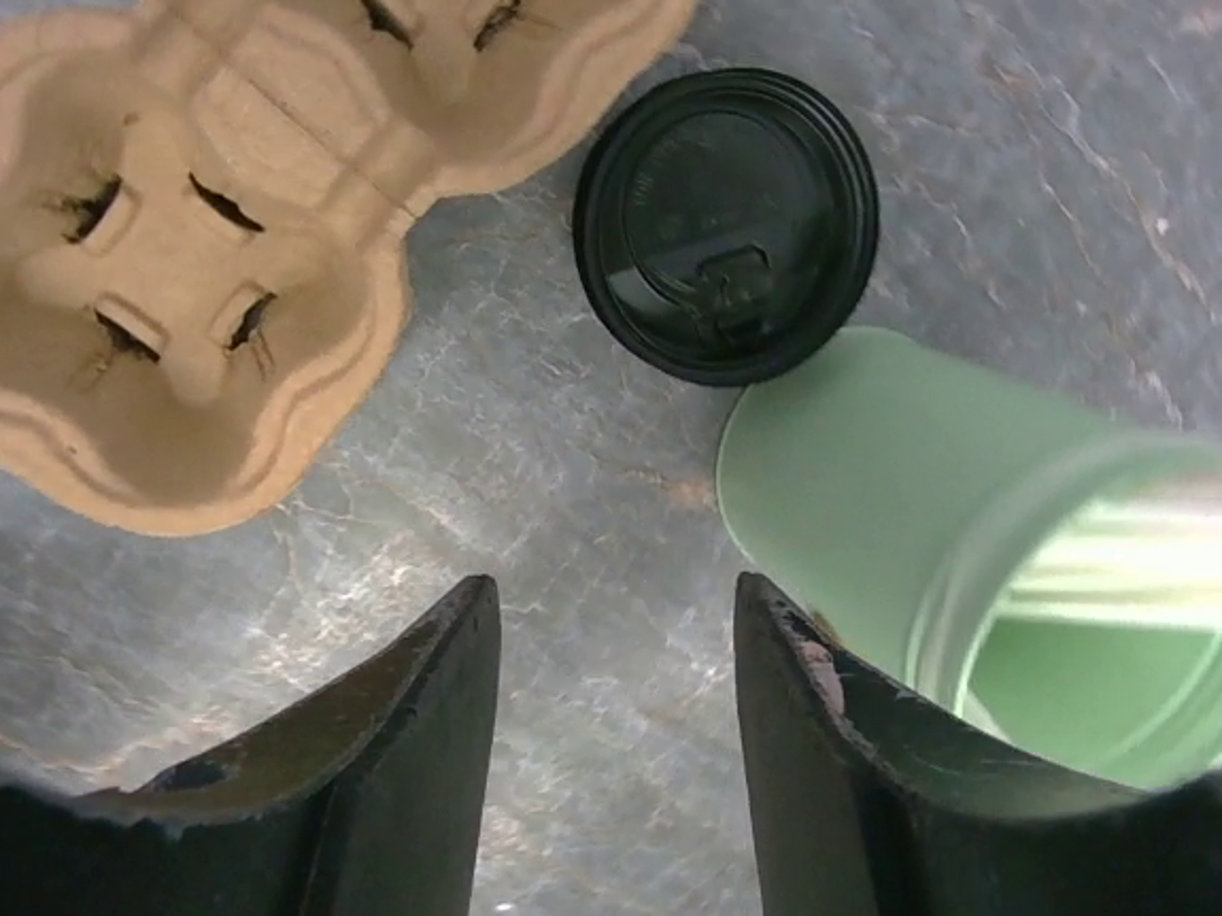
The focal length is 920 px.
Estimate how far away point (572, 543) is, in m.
0.34
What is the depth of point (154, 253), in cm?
24.3
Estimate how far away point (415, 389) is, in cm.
31.0
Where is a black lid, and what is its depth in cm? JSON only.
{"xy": [725, 209], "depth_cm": 28.3}
